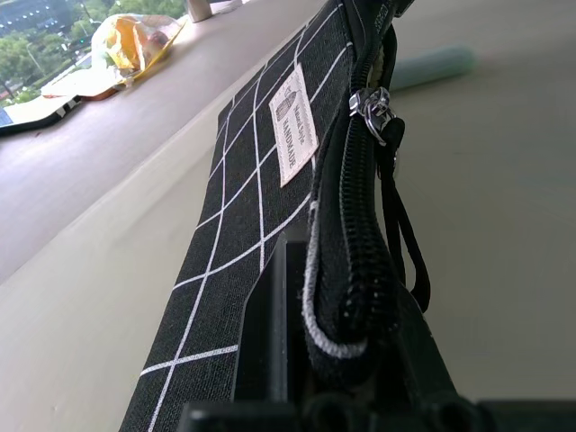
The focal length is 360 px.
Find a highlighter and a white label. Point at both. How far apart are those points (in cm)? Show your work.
Highlighter: pixel (431, 68), depth ~ 23.0 cm
White label: pixel (295, 127), depth ~ 15.1 cm
Gap across the image ~ 10.8 cm
Depth gap = 23.0 - 15.1 = 7.9 cm
Total distance = sqrt(gap across the image**2 + depth gap**2) = sqrt(10.8**2 + 7.9**2) = 13.4 cm
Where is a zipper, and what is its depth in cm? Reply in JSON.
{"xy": [355, 211], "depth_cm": 6.9}
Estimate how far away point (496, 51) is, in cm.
23.7
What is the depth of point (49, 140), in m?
0.360
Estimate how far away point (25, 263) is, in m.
0.200
